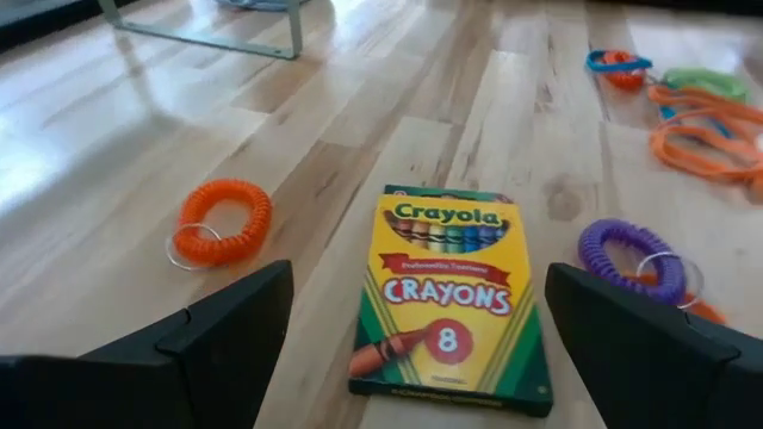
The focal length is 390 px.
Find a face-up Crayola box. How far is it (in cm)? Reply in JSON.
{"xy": [448, 343], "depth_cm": 14.1}
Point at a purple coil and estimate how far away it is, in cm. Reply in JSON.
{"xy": [608, 230], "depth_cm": 18.7}
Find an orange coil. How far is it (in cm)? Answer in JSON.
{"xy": [210, 252], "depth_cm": 17.3}
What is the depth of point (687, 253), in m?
0.19
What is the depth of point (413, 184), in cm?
22.1
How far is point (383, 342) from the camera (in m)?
0.14
